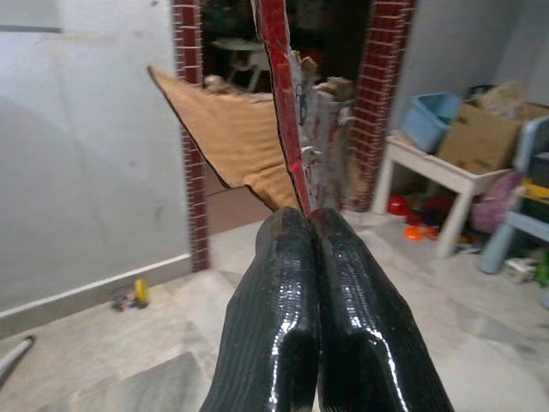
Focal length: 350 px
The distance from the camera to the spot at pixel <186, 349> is 42 in.
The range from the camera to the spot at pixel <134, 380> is 38 in.
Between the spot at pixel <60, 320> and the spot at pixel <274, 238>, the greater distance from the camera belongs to the spot at pixel <60, 320>.
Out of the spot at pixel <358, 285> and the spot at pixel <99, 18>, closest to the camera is the spot at pixel <358, 285>.
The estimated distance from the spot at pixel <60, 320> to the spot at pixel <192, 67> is 36 in.
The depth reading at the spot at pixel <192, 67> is 40 in.
